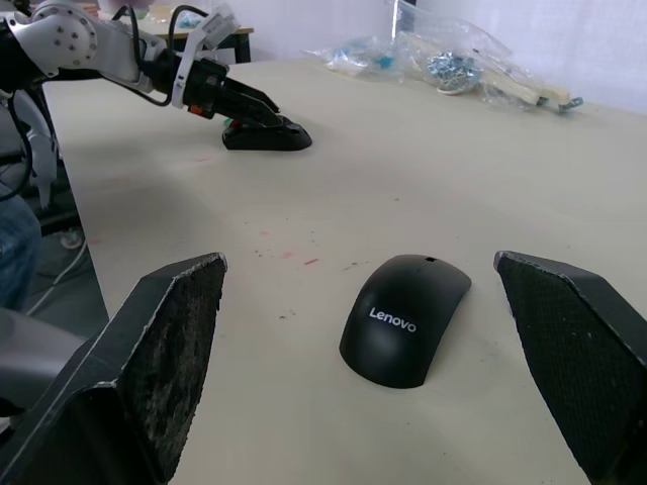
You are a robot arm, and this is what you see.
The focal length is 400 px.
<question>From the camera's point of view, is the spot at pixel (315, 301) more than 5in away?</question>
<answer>yes</answer>
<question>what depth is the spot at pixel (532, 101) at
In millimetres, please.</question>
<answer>641mm</answer>
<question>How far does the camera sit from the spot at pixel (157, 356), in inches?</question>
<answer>2.5in</answer>
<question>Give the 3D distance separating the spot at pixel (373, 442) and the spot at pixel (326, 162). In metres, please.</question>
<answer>0.328m</answer>
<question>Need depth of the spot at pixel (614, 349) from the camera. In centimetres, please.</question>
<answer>6.3cm</answer>
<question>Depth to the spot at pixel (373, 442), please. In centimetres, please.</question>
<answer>17.8cm</answer>
